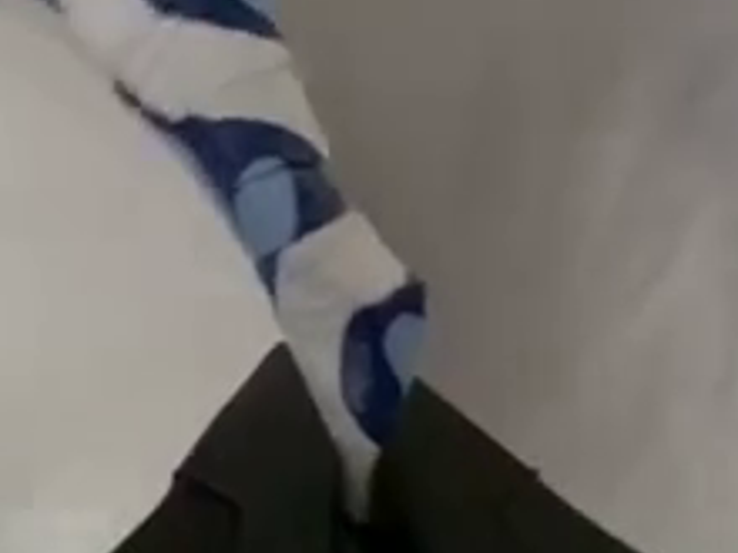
Operator: From the camera's point of view, is point x=259, y=423 or point x=189, y=363 farther away?
Robot: point x=189, y=363
Operator: Which would the camera see as farther away: point x=300, y=303 or point x=82, y=356?
Robot: point x=82, y=356
Operator: Find the distance between point x=82, y=316 and the camera.
Robot: ~142 millimetres
